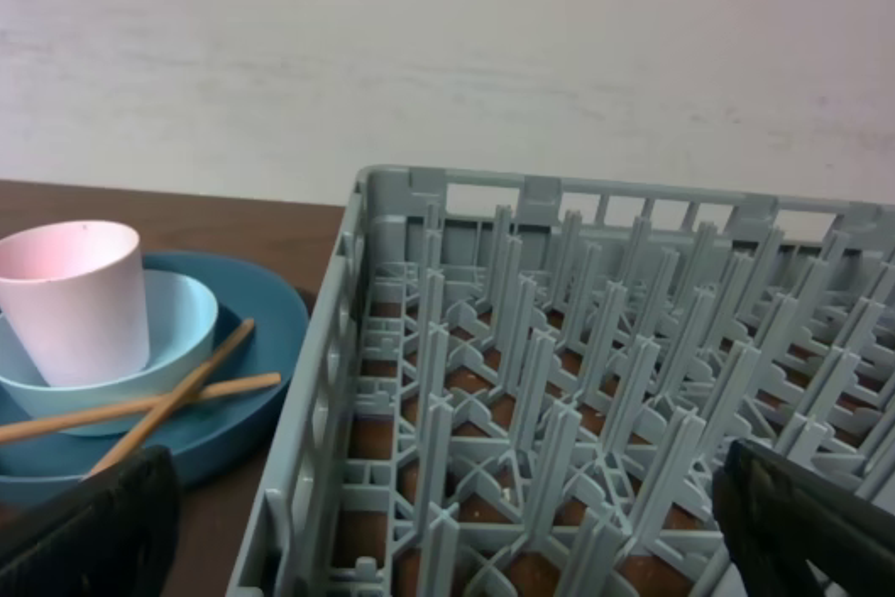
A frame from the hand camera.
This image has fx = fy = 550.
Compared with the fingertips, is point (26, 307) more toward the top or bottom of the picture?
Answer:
Point (26, 307) is nearer the top of the picture than the fingertips.
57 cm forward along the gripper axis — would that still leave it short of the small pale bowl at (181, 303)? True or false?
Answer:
false
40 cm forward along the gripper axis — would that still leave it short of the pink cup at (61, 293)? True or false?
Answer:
false
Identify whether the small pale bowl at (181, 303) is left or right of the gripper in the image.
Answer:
Should be left.
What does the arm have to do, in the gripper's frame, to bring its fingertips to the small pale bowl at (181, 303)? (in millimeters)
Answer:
You'd move 170 mm left, 86 mm down and 250 mm forward.
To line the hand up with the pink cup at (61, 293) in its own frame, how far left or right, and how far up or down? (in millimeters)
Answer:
In the gripper's frame, pointing the fingers straight at the pink cup at (61, 293) calls for a shift of 191 mm left and 44 mm down.
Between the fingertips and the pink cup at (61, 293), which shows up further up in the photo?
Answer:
In the photo, the pink cup at (61, 293) appears further up.
